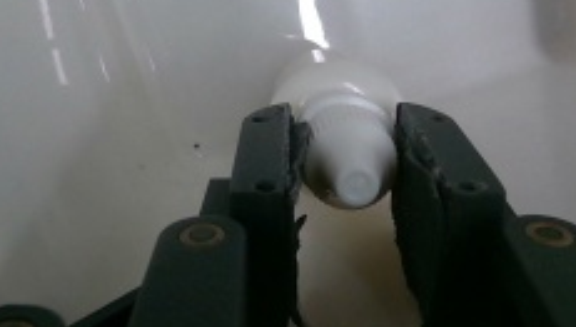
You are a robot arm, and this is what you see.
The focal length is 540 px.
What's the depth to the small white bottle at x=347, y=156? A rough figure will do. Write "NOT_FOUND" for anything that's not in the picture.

9cm

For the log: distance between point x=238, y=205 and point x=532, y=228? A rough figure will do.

4cm

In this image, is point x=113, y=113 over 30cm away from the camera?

No

